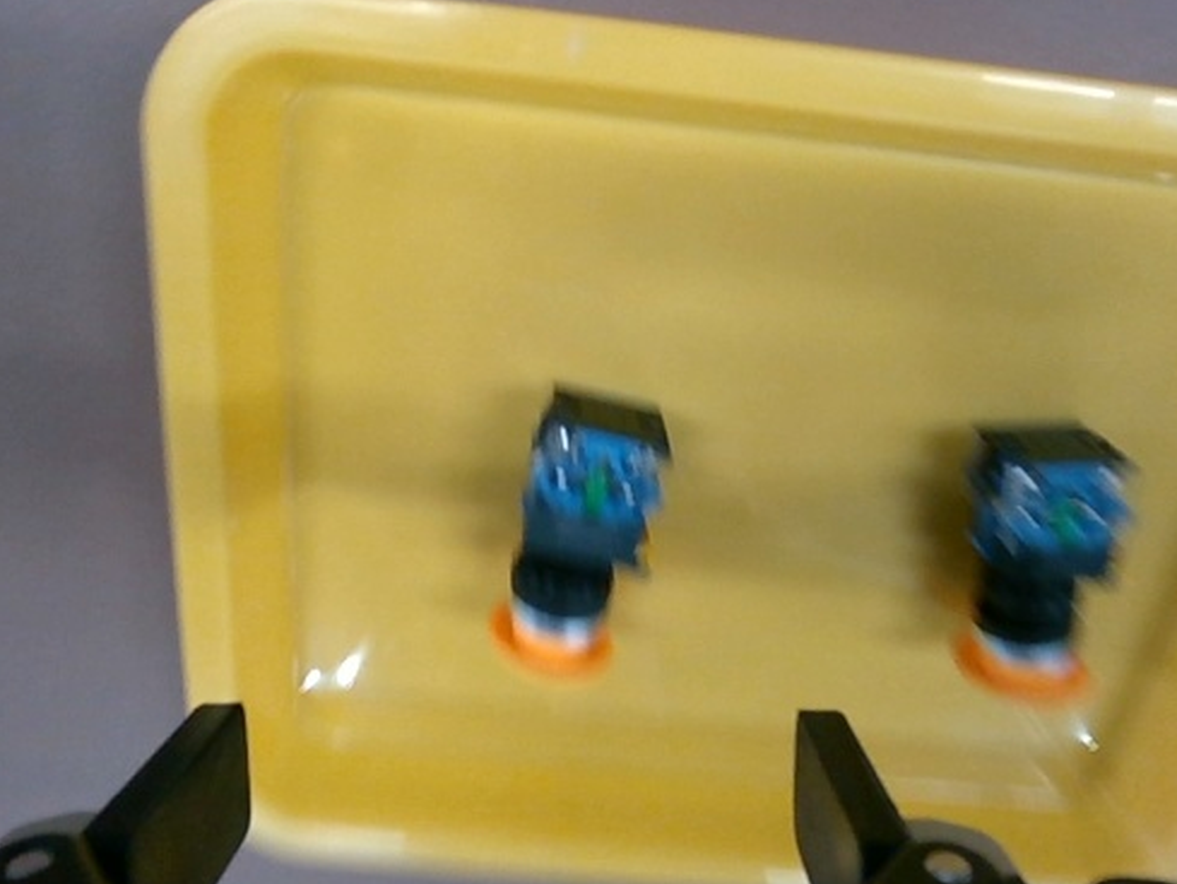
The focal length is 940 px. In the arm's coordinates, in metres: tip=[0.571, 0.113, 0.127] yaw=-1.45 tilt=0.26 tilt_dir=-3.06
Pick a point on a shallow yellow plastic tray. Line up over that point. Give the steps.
Shallow yellow plastic tray: pixel (227, 415)
Going straight down, the gripper lands at: (552, 494)
Error right in the image ~ -0.088 m
Error up in the image ~ 0.019 m
Image right, in the arm's axes = (cos(yaw), sin(yaw)) = (cos(-1.45), sin(-1.45)) = (0.121, -0.993)
Image up, in the arm's axes = (-sin(yaw), cos(yaw)) = (0.993, 0.121)
Move = error right * image right + error up * image up = -0.088 * (0.121, -0.993) + 0.019 * (0.993, 0.121) = (0.008, 0.090) m
Target = tip + move = (0.571, 0.113) + (0.008, 0.090) = (0.579, 0.203) m
Length of the move = sqrt(0.008**2 + 0.090**2) = 0.090 m
Lined up to begin with (within 0.02 m)? 0.090 >= 0.02, so no
